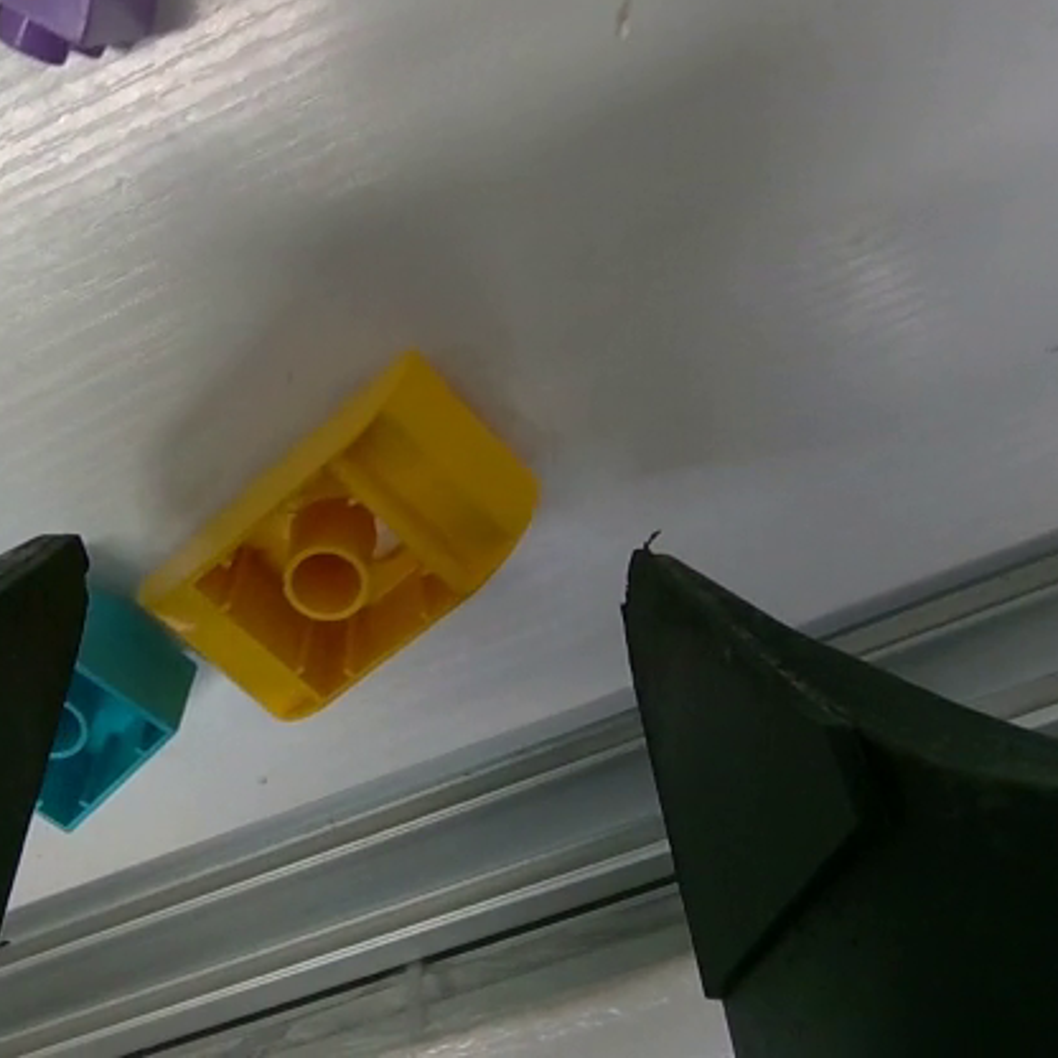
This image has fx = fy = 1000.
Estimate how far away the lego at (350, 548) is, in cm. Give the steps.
Actual size ≈ 5.7 cm
Endpoints: (219, 668), (484, 427)
Size in pixels = sqrt((484 - 219)^2 + (668 - 427)^2) = 358 px
Distance from the camera = focal length * actual size / size in pixels = 1000 * 5.7 / 358 = 15.9 cm
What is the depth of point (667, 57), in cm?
14.2
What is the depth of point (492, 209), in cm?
15.1
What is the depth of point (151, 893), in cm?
21.8
